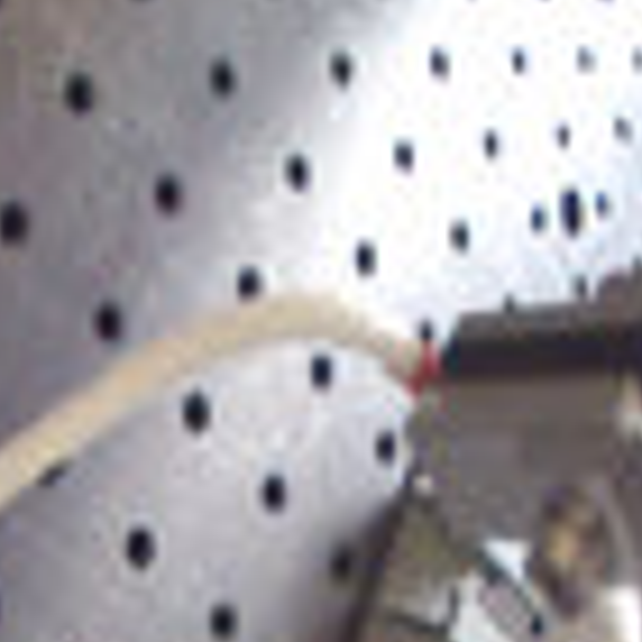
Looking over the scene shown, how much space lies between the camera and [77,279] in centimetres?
18.1

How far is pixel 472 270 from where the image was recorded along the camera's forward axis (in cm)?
25.3

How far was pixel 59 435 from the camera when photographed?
15.0 centimetres

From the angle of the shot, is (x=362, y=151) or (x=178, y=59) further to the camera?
(x=362, y=151)

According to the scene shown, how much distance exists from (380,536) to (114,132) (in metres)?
0.10

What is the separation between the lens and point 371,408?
228 millimetres

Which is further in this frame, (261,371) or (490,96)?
(490,96)

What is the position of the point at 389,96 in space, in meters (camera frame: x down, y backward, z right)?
(-0.041, -0.235, 0.017)

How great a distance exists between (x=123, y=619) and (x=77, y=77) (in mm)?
81

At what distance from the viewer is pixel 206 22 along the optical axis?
0.20 meters

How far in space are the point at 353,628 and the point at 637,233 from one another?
0.489ft

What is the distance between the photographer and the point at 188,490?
19.5cm

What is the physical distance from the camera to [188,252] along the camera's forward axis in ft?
0.65

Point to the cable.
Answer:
(68, 426)

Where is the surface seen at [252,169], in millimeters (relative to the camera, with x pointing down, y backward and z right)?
(-25, -208, -15)

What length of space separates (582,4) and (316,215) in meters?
0.12

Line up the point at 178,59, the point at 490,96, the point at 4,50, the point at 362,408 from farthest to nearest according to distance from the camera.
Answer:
1. the point at 490,96
2. the point at 362,408
3. the point at 178,59
4. the point at 4,50

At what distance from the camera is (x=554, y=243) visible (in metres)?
0.28
